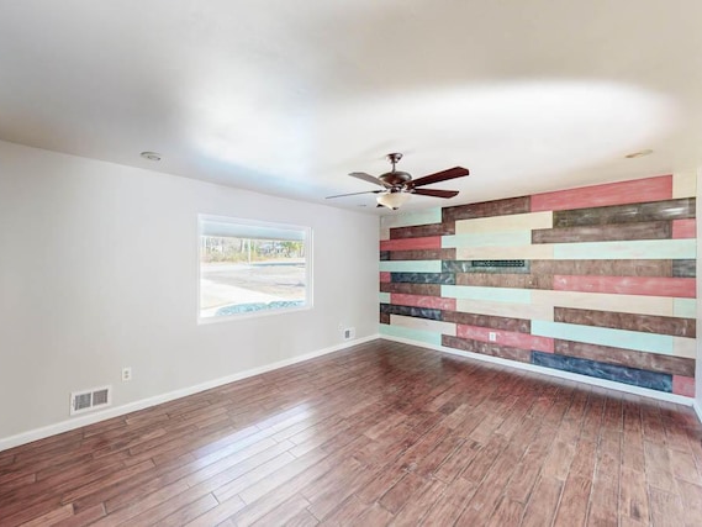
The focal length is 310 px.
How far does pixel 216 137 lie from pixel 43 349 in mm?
2347

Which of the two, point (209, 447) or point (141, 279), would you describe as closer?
point (209, 447)

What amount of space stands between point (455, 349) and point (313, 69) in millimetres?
4707

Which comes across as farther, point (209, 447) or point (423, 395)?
point (423, 395)

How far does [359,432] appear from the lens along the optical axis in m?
2.74

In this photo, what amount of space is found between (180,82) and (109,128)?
100 cm

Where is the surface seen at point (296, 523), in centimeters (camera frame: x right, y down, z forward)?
(-32, 150, 175)

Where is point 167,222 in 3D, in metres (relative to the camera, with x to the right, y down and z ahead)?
(-2.01, -0.44, 3.26)

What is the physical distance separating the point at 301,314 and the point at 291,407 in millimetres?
1721

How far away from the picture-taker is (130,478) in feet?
6.78

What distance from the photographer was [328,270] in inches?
203

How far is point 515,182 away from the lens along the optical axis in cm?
374

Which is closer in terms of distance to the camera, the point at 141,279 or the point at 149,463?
the point at 149,463

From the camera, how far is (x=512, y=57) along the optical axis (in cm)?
149

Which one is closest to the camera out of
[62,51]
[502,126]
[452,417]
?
[62,51]

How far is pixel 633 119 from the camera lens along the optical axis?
85.2 inches

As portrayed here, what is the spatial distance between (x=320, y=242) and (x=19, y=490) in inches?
155

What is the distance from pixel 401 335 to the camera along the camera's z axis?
585 cm

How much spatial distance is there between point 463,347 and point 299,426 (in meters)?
3.20

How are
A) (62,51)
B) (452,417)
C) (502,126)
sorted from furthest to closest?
(452,417) > (502,126) > (62,51)

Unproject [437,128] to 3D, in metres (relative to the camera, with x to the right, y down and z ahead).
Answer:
(0.61, -0.97, 2.25)

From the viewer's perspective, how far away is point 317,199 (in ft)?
14.8

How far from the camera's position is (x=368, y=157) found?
284 cm
